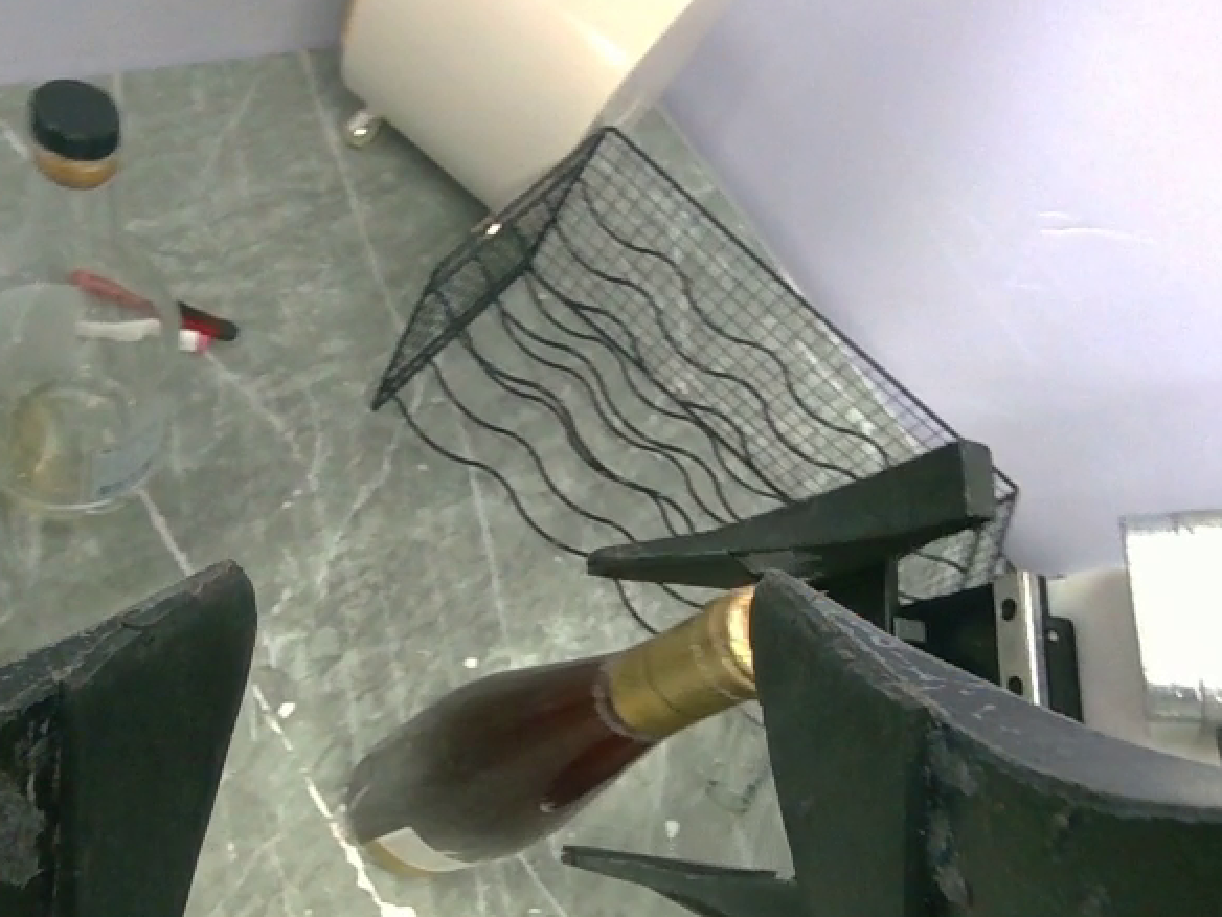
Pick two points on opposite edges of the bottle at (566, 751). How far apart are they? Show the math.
Physical size ≈ 5.0 cm
Edges: (533, 666), (587, 802)
Size in the image = √((587 − 533)² + (802 − 666)²) = 146 px
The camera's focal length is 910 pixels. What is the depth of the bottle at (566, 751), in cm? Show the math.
Depth = focal length × physical size / size in the image = 910 × 5.0 / 146 = 31.2 cm
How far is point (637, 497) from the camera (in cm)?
65.4
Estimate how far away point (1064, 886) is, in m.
0.060
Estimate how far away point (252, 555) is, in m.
0.518
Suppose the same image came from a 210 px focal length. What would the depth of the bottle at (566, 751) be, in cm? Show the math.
Depth = focal length × physical size / size in the image = 210 × 5.0 / 146 = 7.2 cm
